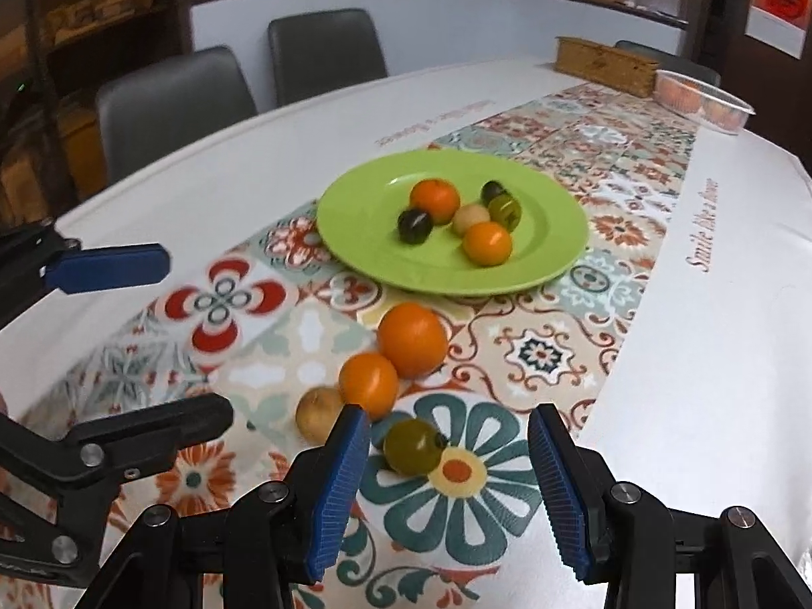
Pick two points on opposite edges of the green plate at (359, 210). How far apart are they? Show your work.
Actual size ≈ 21.5 cm
Edges: (318, 208), (587, 237)
Size in the image = sqrt((587 - 318)^2 + (237 - 208)^2) = 271 px
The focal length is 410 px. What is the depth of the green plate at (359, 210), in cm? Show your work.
Depth = focal length * actual size / size in the image = 410 * 21.5 / 271 = 32.5 cm
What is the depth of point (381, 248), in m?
0.297
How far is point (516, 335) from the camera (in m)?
0.256
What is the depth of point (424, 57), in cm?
144.0
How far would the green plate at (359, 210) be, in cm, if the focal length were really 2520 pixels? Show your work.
Depth = focal length * actual size / size in the image = 2520 * 21.5 / 271 = 199.9 cm
